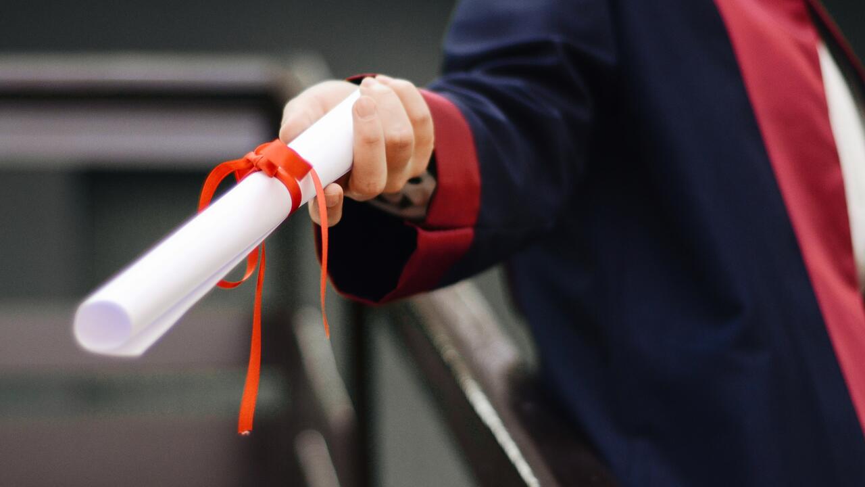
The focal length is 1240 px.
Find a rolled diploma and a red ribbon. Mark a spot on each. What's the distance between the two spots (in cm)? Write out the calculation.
Rolled diploma: at (206, 247), depth ≈ 72.1 cm
Red ribbon: at (289, 176), depth ≈ 78.8 cm
Offset across the image ≈ 6.1 cm
Depth offset = 78.8 - 72.1 = 6.7 cm
Straight-line distance = sqrt(offset across the image^2 + depth offset^2) = sqrt(6.1^2 + 6.7^2) = 9.1 cm
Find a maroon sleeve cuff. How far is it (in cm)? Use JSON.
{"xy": [426, 234], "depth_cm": 96.7}
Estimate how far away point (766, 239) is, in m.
1.127
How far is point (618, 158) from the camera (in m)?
1.188
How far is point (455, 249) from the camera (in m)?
0.996
